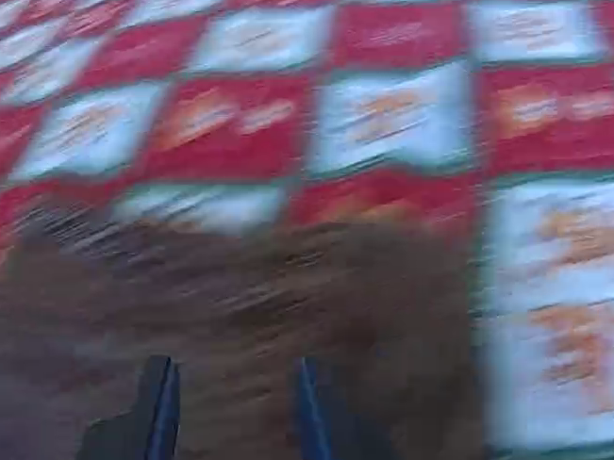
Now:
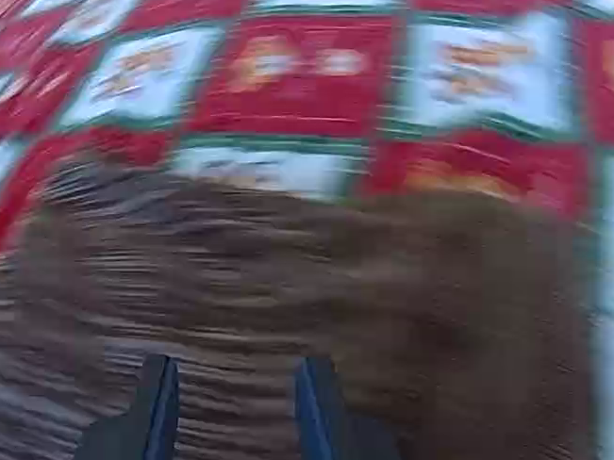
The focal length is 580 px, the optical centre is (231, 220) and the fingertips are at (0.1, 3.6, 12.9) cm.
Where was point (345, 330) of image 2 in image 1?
[277, 342]
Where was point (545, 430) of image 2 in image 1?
[448, 407]
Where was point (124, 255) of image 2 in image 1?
[87, 286]
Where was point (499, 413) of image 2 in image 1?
[408, 398]
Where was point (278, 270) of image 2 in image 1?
[218, 294]
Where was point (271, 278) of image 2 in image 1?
[212, 301]
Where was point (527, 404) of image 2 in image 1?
[431, 389]
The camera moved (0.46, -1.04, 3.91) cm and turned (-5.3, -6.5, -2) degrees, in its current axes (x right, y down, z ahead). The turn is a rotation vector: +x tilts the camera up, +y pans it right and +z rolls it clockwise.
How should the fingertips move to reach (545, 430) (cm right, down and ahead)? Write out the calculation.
Match in image 1: (448, 407)
Lens distortion: too large to triangulate
Depth ≈ 12.9 cm
Right of the camera ≈ 8.3 cm
Down from the camera ≈ 5.5 cm
From the fingertips = (right, down, depth) − fingertips = (8.3, 5.5, 12.9) − (0.1, 3.6, 12.9) = (8.2, 1.9, 0.0) cm
Between the fingers? no
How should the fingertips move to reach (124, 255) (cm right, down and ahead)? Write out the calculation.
Match in image 1: (87, 286)
Lens distortion: too large to triangulate
Depth ≈ 20.1 cm
Right of the camera = (x − centre x) × depth ÷ focal length = (124 − 231) × 20.1 ÷ 580 = -3.7 cm
Down from the camera = (y − centre y) × depth ÷ focal length = (255 − 220) × 20.1 ÷ 580 = 1.2 cm
From the fingertips = (right, down, depth) − fingertips = (-3.7, 1.2, 20.1) − (0.1, 3.6, 12.9) = (-3.8, -2.4, 7.2) cm
Between the fingers? no
